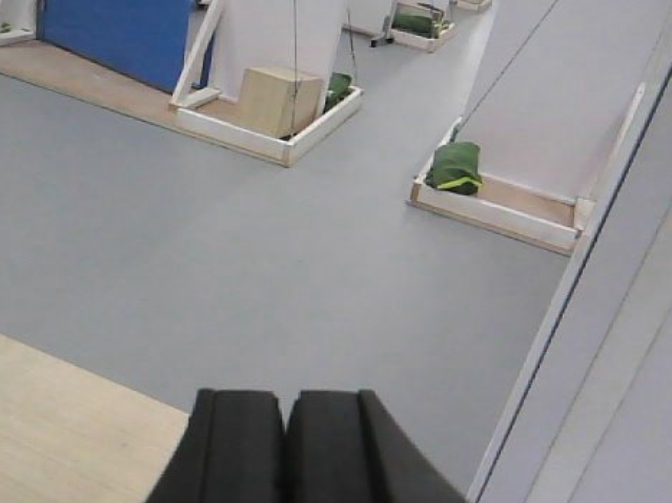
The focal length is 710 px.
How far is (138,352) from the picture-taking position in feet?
5.386

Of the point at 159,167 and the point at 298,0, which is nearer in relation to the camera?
the point at 159,167

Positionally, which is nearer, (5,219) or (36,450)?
(36,450)

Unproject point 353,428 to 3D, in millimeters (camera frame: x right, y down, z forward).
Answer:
(2, 25, 99)

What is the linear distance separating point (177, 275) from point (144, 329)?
0.285 metres

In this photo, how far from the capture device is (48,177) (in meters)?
2.318

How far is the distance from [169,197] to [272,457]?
2374 millimetres

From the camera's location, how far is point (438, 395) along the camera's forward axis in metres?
1.789

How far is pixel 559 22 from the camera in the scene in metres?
2.909

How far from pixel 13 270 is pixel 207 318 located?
1.720 ft

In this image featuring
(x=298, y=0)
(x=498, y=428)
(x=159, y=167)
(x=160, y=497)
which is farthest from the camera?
(x=298, y=0)

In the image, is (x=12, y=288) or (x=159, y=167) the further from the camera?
(x=159, y=167)

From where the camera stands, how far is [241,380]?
1669 millimetres

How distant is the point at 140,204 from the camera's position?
2.290 metres

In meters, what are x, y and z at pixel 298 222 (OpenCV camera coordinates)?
(-0.129, -0.103, 2.451)

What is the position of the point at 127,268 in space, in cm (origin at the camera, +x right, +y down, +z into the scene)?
(-58.1, 4.6, 194.6)

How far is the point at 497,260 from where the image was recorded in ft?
8.339

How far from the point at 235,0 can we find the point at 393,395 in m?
2.139

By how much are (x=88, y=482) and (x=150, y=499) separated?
132.3 centimetres

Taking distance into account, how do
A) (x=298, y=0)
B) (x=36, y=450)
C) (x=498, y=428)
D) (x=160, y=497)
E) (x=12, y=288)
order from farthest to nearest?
(x=298, y=0) > (x=12, y=288) > (x=36, y=450) > (x=498, y=428) > (x=160, y=497)

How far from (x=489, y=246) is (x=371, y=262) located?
1.799 feet

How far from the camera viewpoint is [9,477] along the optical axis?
4.095 feet

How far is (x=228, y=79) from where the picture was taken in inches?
131.56
